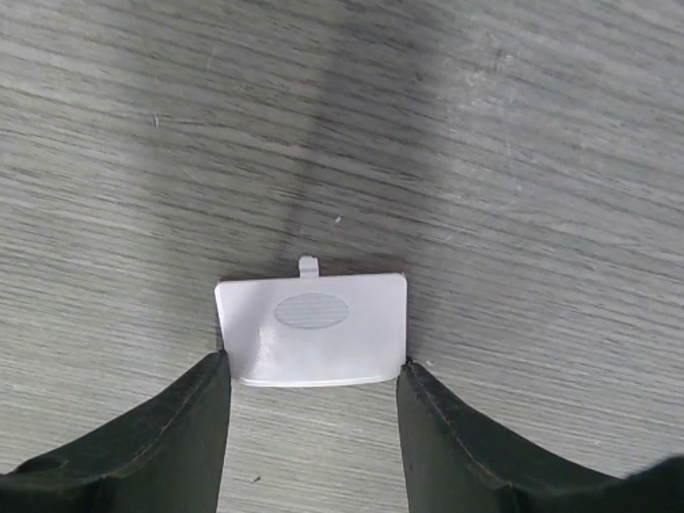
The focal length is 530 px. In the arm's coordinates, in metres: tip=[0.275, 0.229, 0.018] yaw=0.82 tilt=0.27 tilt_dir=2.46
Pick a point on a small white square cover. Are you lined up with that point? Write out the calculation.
Small white square cover: pixel (312, 330)
Where the gripper would land: (313, 370)
Gap right in the picture ≈ 0.000 m
Gap up in the picture ≈ 0.015 m
Picture right, in the arm's axes = (cos(yaw), sin(yaw)) = (cos(0.82), sin(0.82)) = (0.682, 0.731)
Picture up, in the arm's axes = (-sin(yaw), cos(yaw)) = (-0.731, 0.682)
Move = gap right · picture right + gap up · picture up = 0.000 · (0.682, 0.731) + 0.015 · (-0.731, 0.682) = (-0.011, 0.010) m
New position = tip + move = (0.275, 0.229) + (-0.011, 0.010) = (0.264, 0.239) m
Distance to move = √((-0.011)² + 0.010²) = 0.015 m
Lined up (within 0.02 m)? 0.015 < 0.02, so yes
